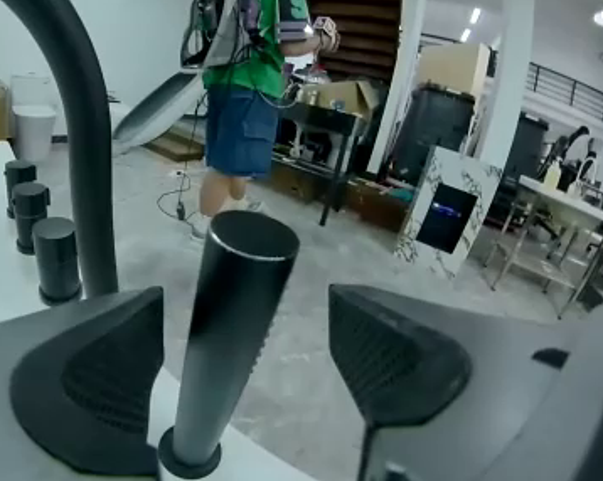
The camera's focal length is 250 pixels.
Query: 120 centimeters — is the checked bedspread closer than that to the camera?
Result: This photo doesn't show any checked bedspread.
Query: For this image, determine the depth of point 135,174. Reply in plain English.
Result: The photo places point 135,174 at a depth of 177.0 centimeters.
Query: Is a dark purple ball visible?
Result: no
Query: how far is point 85,7 from the person near 246,76 in real life
Reply in plain English.
Result: The segment joining the person near 246,76 and point 85,7 has a length of 238.4 centimeters.
